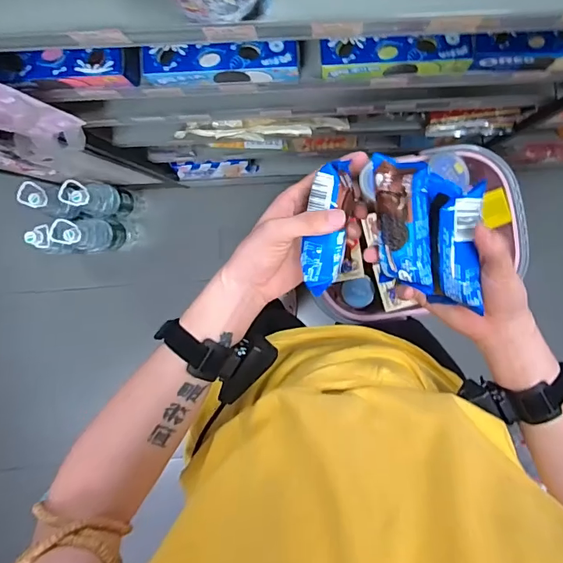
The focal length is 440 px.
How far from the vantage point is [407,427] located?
36.1cm

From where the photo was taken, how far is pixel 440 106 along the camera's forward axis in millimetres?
763

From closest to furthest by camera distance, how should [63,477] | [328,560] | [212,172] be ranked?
[328,560]
[63,477]
[212,172]

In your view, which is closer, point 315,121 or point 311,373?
point 311,373

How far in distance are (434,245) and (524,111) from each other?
71.6 cm

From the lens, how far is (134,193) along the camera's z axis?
4.989 feet

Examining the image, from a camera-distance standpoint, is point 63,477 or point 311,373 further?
point 311,373

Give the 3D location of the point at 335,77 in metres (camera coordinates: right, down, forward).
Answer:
(0.079, -0.297, 0.598)

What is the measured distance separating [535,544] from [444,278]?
0.195m

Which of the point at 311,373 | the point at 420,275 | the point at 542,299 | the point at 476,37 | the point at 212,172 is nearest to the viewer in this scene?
the point at 420,275

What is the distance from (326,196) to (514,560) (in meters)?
0.275

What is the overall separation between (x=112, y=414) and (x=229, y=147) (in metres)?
0.848

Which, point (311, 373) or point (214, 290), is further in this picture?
point (311, 373)

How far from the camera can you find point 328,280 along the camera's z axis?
1.296 feet

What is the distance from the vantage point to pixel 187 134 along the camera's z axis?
94.3 centimetres

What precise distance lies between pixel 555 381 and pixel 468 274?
0.145 metres

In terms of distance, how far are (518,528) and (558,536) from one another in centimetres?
3.5

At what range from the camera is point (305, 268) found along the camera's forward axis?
398 mm

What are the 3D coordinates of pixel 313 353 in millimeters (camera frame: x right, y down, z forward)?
(41, 78, 522)

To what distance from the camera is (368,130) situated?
36.90 inches

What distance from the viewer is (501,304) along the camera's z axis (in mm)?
391

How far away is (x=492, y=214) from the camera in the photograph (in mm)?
781

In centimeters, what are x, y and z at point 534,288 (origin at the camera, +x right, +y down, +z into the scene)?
(135.1, 2.9, 222.2)
